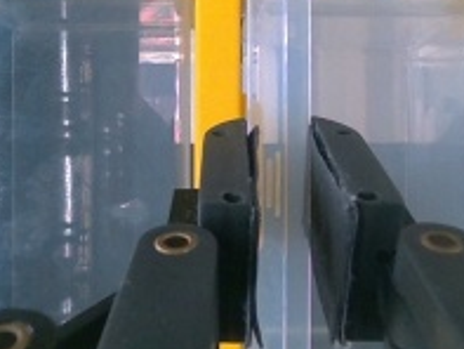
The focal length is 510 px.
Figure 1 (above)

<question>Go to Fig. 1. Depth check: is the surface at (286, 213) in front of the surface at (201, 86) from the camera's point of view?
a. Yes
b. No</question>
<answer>a. Yes</answer>
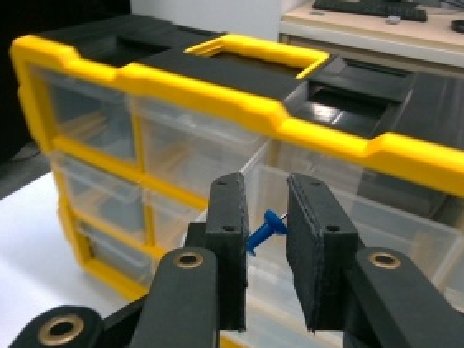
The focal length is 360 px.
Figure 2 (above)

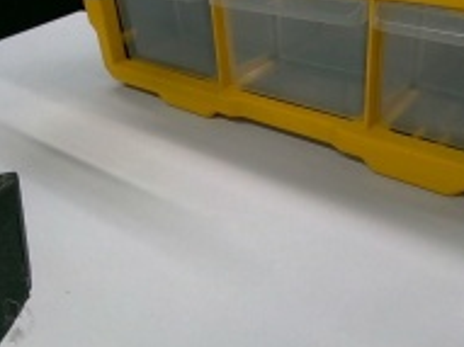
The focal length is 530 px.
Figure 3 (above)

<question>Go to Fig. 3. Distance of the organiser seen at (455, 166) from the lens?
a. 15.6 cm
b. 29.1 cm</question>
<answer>b. 29.1 cm</answer>
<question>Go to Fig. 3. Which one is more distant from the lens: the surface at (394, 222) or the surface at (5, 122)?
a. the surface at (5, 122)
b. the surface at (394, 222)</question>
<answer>a. the surface at (5, 122)</answer>
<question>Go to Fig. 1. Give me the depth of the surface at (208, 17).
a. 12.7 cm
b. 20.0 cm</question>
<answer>a. 12.7 cm</answer>
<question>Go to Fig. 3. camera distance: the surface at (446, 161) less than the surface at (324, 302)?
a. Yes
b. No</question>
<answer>b. No</answer>
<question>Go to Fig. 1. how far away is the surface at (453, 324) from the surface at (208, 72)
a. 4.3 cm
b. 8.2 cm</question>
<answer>b. 8.2 cm</answer>
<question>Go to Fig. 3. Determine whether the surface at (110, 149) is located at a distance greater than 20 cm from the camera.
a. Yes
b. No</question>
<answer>a. Yes</answer>
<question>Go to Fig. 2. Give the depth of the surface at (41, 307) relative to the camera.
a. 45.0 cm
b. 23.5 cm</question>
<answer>a. 45.0 cm</answer>
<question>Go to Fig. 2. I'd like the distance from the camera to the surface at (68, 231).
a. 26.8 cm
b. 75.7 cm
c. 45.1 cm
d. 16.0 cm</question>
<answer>c. 45.1 cm</answer>
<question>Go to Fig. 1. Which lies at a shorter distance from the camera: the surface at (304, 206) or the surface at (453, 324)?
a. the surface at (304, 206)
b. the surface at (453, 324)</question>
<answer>b. the surface at (453, 324)</answer>
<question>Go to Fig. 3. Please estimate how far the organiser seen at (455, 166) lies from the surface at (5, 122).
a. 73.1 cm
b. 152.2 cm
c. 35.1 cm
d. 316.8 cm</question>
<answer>c. 35.1 cm</answer>
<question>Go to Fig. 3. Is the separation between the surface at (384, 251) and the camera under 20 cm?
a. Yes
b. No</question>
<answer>b. No</answer>
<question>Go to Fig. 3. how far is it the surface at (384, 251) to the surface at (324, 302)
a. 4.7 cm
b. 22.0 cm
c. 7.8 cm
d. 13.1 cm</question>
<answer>a. 4.7 cm</answer>
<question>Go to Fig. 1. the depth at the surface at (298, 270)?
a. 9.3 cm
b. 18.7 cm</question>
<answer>a. 9.3 cm</answer>
